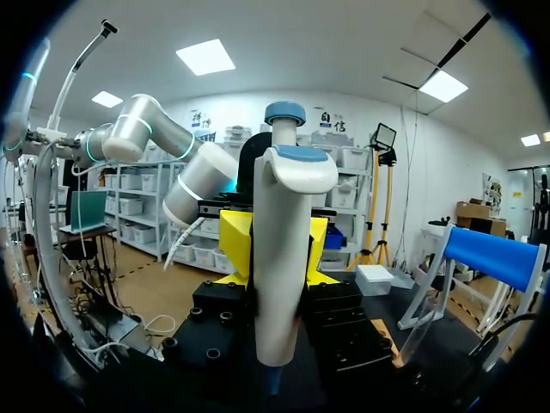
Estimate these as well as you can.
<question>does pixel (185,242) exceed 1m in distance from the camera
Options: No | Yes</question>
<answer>Yes</answer>
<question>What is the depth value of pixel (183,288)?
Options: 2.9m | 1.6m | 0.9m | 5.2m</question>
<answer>1.6m</answer>
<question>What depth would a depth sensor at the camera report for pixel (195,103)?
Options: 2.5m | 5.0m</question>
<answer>2.5m</answer>
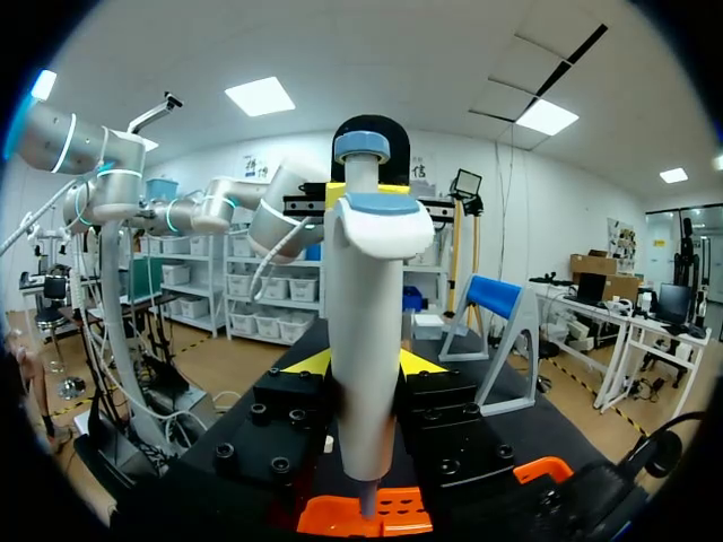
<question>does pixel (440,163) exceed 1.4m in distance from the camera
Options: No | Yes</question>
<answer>Yes</answer>
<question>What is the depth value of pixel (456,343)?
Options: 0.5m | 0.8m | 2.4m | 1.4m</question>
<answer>0.8m</answer>
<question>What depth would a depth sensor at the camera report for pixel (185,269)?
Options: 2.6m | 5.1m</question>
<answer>2.6m</answer>
